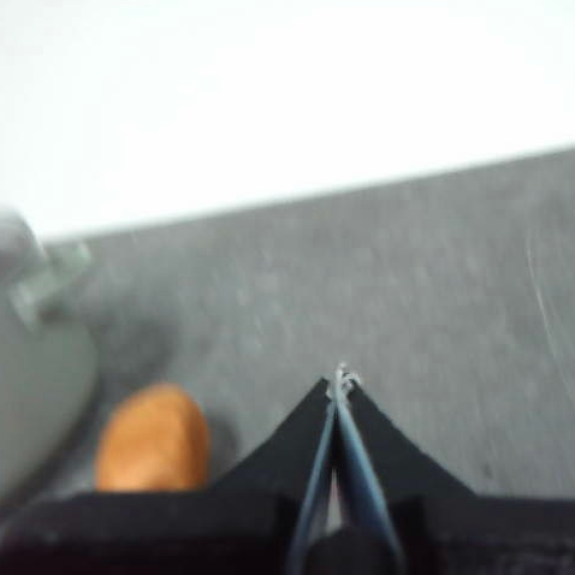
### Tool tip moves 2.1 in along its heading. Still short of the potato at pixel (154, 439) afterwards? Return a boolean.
true

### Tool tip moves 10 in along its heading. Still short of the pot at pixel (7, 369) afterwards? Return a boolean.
false

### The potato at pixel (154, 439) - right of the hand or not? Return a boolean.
false

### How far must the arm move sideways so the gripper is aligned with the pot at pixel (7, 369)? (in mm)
199 mm left

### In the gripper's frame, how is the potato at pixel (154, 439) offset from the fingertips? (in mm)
102 mm left, 116 mm down, 133 mm forward

